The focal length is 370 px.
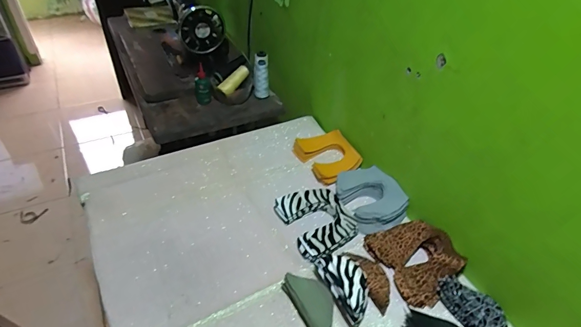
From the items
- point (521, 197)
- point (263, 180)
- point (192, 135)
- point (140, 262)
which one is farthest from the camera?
point (192, 135)

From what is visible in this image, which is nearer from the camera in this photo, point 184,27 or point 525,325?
point 525,325

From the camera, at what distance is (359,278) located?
1.990ft

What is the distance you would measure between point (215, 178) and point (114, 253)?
266 mm

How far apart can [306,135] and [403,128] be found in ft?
0.991

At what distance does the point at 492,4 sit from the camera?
19.64 inches

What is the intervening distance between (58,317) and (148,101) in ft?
2.888

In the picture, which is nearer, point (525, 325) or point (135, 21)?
point (525, 325)

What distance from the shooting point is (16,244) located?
1.506 m

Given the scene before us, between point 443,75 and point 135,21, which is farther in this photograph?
point 135,21

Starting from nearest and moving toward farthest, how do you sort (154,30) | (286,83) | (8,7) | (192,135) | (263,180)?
1. (263,180)
2. (192,135)
3. (286,83)
4. (154,30)
5. (8,7)

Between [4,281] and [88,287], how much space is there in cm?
31.5

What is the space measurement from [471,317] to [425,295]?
2.98 inches

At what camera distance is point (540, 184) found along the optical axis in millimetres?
552

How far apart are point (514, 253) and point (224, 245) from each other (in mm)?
510

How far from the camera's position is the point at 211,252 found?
0.711 m

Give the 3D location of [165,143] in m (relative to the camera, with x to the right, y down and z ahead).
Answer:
(-0.338, -0.055, 0.988)

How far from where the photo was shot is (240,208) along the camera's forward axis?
2.607 ft

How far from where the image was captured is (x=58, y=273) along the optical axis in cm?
143.0

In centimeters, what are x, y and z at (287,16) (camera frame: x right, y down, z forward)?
(-0.8, -41.7, 104.0)

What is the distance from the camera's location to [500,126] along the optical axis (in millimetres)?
556

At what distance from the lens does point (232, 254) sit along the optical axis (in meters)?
0.708

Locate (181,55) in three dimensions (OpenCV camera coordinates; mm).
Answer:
(-358, -354, 1202)
